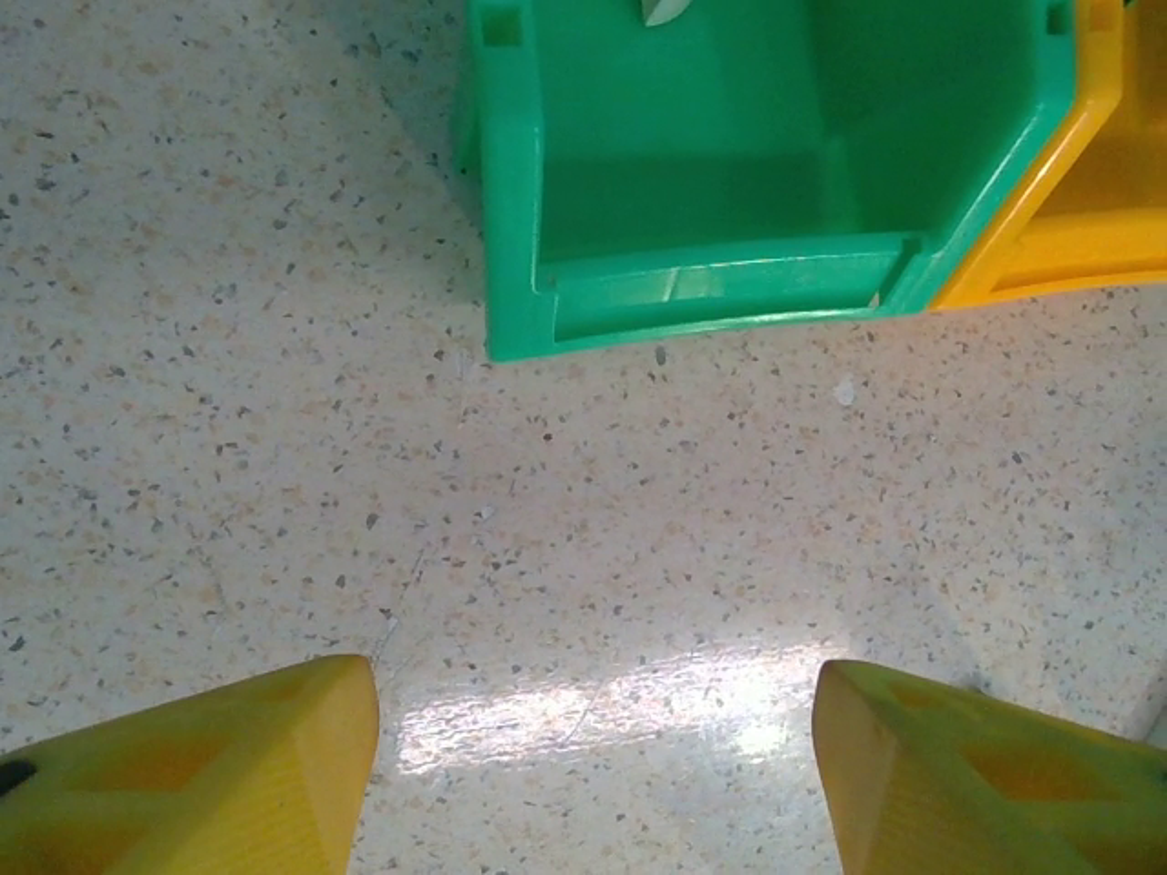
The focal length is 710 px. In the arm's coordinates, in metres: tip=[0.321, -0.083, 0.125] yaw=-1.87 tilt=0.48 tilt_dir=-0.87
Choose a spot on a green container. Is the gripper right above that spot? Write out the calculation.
Green container: pixel (748, 163)
Spot straight below the gripper: (487, 526)
Offset right in the picture: about 0.077 m
Offset up in the picture: about 0.106 m
Picture right, in the arm's axes = (cos(yaw), sin(yaw)) = (cos(-1.87), sin(-1.87)) = (-0.295, -0.956)
Picture up, in the arm's axes = (-sin(yaw), cos(yaw)) = (0.956, -0.295)
Move = offset right * picture right + offset up * picture up = 0.077 * (-0.295, -0.956) + 0.106 * (0.956, -0.295) = (0.079, -0.105) m
Goal = tip + move = (0.321, -0.083) + (0.079, -0.105) = (0.400, -0.188) m
Length of the move = sqrt(0.079^2 + (-0.105)^2) = 0.131 m
Lined up (within 0.02 m)? 0.131 >= 0.02, so no
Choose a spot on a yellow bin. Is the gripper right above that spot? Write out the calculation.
Yellow bin: pixel (1084, 219)
Spot straight below the gripper: (487, 526)
Offset right in the picture: about 0.146 m
Offset up in the picture: about 0.084 m
Picture right, in the arm's axes = (cos(yaw), sin(yaw)) = (cos(-1.87), sin(-1.87)) = (-0.295, -0.956)
Picture up, in the arm's axes = (-sin(yaw), cos(yaw)) = (0.956, -0.295)
Move = offset right * picture right + offset up * picture up = 0.146 * (-0.295, -0.956) + 0.084 * (0.956, -0.295) = (0.037, -0.164) m
Goal = tip + move = (0.321, -0.083) + (0.037, -0.164) = (0.358, -0.247) m
Length of the move = sqrt(0.037^2 + (-0.164)^2) = 0.168 m
Lined up (within 0.02 m)? 0.168 >= 0.02, so no
